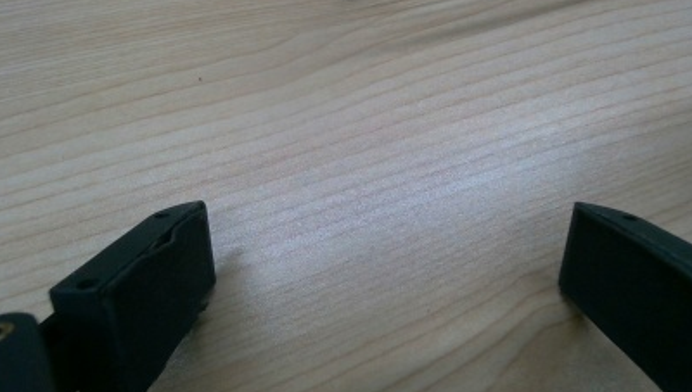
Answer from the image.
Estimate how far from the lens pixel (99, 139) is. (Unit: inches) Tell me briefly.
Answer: The z-distance from the camera to pixel (99, 139) is 4.7 in.
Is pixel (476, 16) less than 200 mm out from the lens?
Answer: yes
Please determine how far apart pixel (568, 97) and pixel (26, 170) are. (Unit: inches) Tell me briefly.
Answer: Pixel (568, 97) and pixel (26, 170) sit about 6.9 in from each other.
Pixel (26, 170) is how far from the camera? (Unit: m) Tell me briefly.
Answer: The distance between the lens and pixel (26, 170) is 0.115 m.
